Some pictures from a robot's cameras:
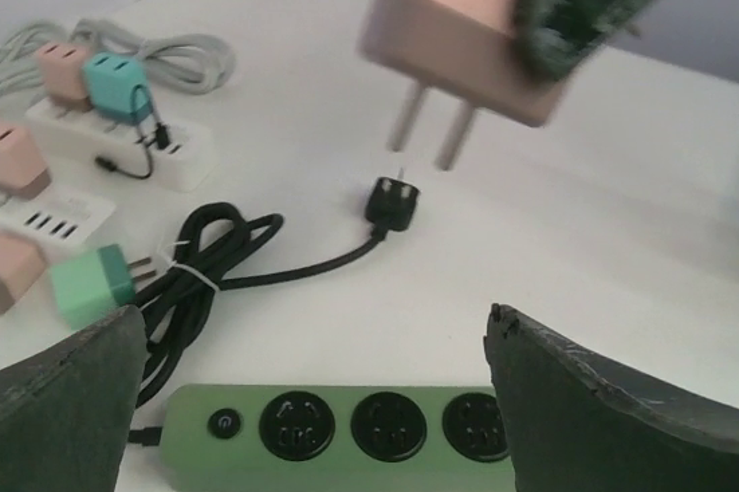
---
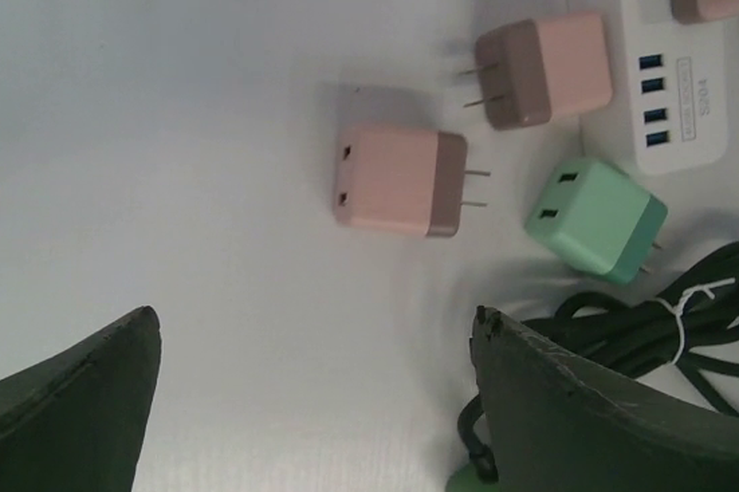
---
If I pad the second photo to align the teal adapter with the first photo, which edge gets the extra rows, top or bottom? Bottom.
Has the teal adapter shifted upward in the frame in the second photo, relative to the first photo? No.
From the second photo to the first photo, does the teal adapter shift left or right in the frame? Left.
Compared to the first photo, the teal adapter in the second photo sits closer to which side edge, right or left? Right.
